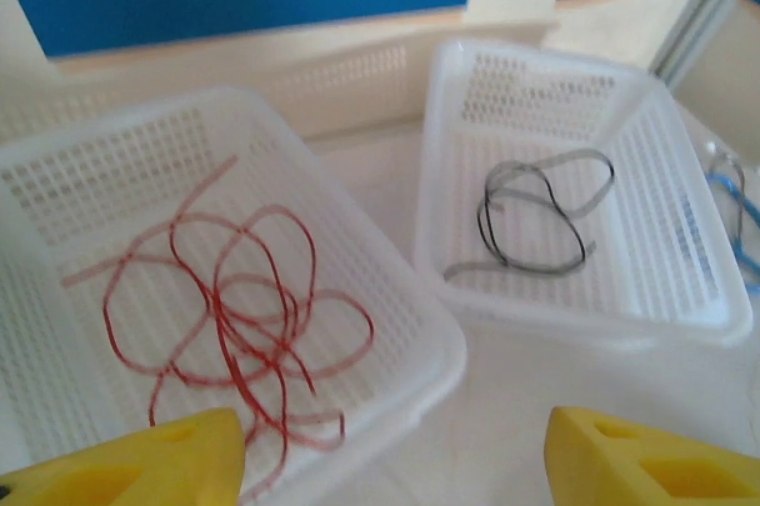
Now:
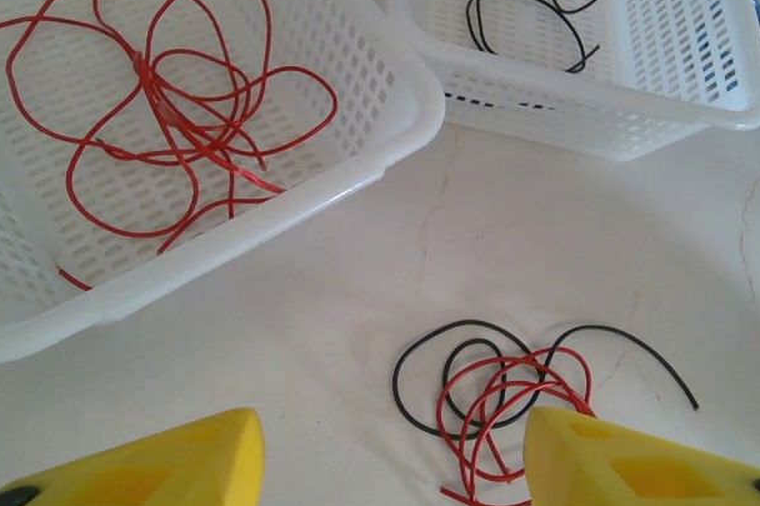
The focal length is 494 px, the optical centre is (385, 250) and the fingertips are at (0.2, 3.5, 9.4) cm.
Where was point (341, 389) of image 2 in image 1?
out of view
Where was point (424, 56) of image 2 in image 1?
[445, 302]
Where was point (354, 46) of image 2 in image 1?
[388, 290]
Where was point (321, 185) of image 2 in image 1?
[369, 436]
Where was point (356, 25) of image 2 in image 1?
[389, 275]
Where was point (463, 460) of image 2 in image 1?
out of view
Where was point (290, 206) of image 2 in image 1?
[345, 457]
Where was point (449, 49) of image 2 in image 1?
[466, 295]
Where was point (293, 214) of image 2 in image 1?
[348, 463]
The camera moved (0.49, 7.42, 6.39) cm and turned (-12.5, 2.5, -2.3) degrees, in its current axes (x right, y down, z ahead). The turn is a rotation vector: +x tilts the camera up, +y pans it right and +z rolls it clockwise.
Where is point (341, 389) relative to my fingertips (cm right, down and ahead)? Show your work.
Same point in image 1: out of view, so can't triangulate
Depth by eye: about 29.9 cm
Right of the camera = (x - centre x) * depth / focal length = (341 - 385) * 29.9 / 494 = -2.7 cm
Down from the camera = (y - centre y) * depth / focal length = (389 - 250) * 29.9 / 494 = 8.4 cm
From the fingertips = (right, down, depth) - fingertips = (-2.7, 8.4, 29.9) - (0.2, 3.5, 9.4) = (-2.9, 4.9, 20.5) cm
Is that point where the fingertips would close? no
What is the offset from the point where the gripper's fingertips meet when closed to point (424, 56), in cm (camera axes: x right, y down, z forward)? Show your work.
Same point in image 1: (445, 302)
Lens distortion: small
With the camera's turn undone = (445, 302) rotated by (12.5, -2.5, 2.3) degrees = (423, 196)
Parallax in y = 196 - 56 = 140 px
Pixels from centre = 196 - 250 = -54 px
Depth = (focal length * move down - pixels from centre * move ahead) / parallax = (494 * 7.42 - (-54) * 6.39) / 140 = (3665.48 - (-345.06)) / 140 = 4010.54 / 140 = 28.6 cm
Right of the camera = (x - centre x) * depth / focal length = (424 - 385) * 28.6 / 494 = 2.3 cm
Down from the camera = (y - centre y) * depth / focal length = (56 - 250) * 28.6 / 494 = -11.2 cm
From the fingertips = (right, down, depth) - fingertips = (2.3, -11.2, 28.6) - (0.2, 3.5, 9.4) = (2.1, -14.7, 19.2) cm
Is that point where the fingertips would close? no
